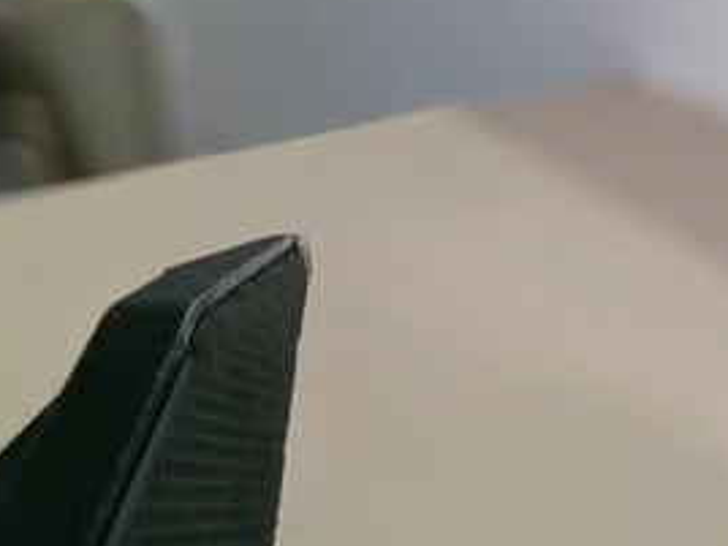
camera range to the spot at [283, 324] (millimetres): 97
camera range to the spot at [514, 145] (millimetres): 818
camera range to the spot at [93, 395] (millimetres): 71
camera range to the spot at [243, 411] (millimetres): 84
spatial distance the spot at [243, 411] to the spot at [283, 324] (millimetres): 14
